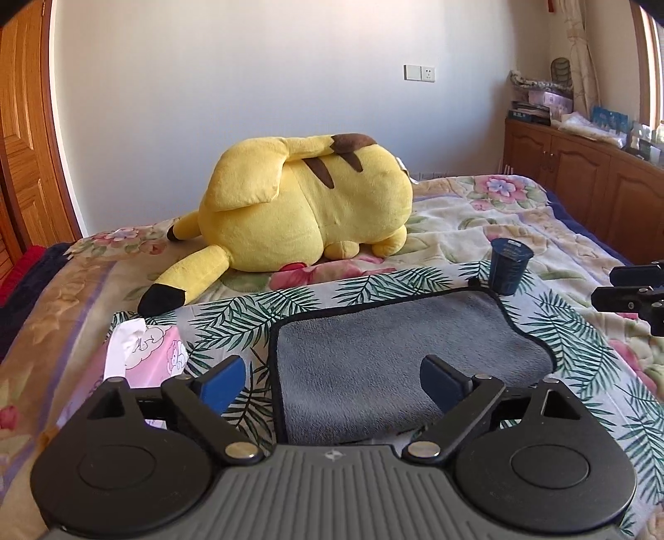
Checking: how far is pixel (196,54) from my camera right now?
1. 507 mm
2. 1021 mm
2
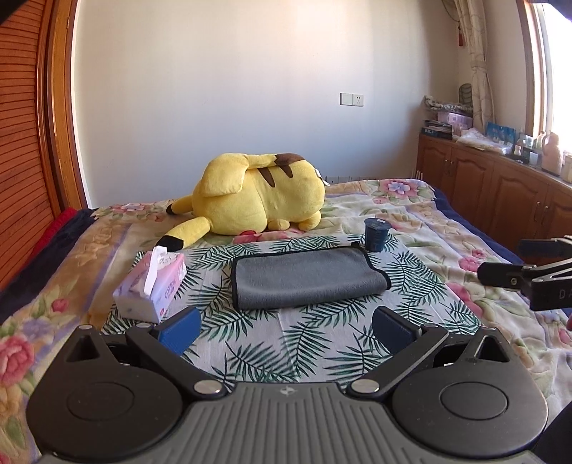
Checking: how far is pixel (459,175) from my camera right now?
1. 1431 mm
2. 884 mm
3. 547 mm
1
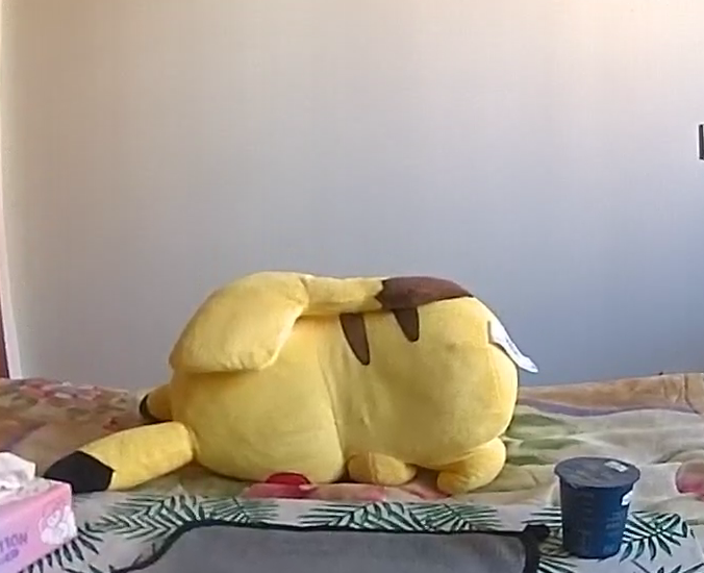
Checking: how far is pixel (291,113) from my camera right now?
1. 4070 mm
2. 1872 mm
2
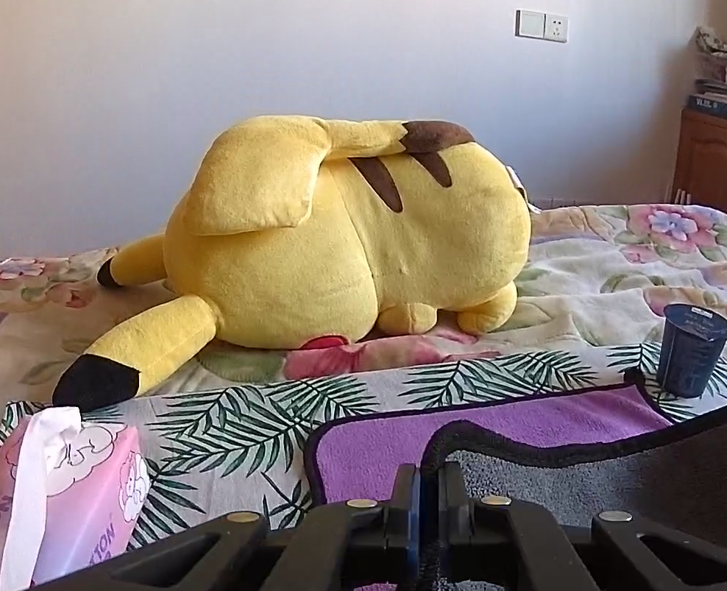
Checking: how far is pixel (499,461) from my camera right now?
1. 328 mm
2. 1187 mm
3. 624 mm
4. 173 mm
4
